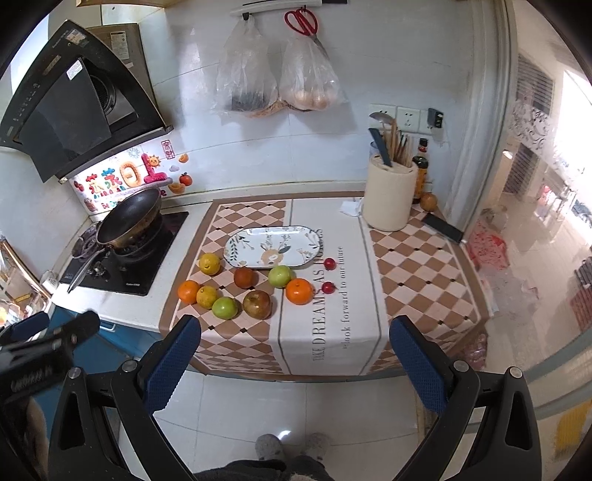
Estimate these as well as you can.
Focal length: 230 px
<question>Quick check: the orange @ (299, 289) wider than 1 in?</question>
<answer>yes</answer>
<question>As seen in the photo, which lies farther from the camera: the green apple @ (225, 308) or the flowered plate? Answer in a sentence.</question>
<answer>The flowered plate is further.</answer>
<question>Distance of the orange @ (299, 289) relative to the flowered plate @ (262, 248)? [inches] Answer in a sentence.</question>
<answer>They're about 8.1 in apart.</answer>
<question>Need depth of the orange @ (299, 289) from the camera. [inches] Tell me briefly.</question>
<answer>Maybe 20.1 in.</answer>
